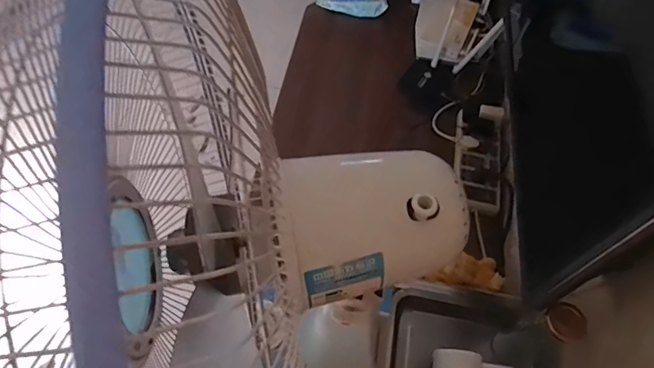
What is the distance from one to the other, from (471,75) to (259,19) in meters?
1.722

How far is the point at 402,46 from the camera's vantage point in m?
1.526

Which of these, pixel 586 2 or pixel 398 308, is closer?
pixel 398 308

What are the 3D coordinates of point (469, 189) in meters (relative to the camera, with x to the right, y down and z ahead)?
(0.320, 0.013, 1.018)

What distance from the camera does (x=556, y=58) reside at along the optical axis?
1454 mm

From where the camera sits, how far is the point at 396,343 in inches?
28.38

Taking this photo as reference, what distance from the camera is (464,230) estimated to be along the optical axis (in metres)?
0.322

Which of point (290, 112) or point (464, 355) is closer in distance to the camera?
point (464, 355)

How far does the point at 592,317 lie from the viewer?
61.3cm

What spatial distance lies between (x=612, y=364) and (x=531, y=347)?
5.73 inches

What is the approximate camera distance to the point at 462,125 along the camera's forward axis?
1144mm

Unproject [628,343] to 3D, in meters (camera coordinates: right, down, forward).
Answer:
(0.352, 0.186, 0.530)

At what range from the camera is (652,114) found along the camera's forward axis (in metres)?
1.503

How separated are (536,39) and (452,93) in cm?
38.8

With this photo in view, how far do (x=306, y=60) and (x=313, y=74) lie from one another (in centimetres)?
4.6

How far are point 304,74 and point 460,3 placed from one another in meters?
0.505

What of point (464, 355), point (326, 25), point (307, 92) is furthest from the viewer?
point (326, 25)

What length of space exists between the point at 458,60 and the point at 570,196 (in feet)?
2.945

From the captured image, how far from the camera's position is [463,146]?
3.626 ft

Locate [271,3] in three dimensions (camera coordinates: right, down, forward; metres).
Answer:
(-0.318, -1.039, 2.608)

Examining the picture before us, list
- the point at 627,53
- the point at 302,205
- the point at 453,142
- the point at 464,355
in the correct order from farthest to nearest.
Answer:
the point at 627,53, the point at 453,142, the point at 464,355, the point at 302,205

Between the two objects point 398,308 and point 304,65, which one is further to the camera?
point 304,65

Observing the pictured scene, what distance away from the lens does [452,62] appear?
49.31 inches
